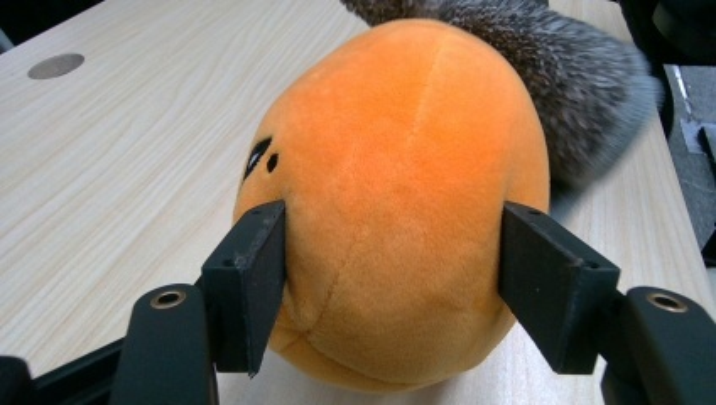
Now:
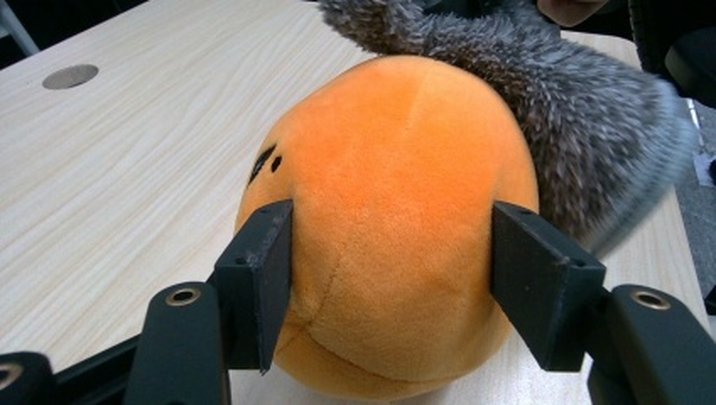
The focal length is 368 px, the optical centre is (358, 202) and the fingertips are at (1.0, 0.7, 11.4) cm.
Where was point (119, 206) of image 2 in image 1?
[117, 188]
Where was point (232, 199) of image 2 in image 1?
[231, 175]
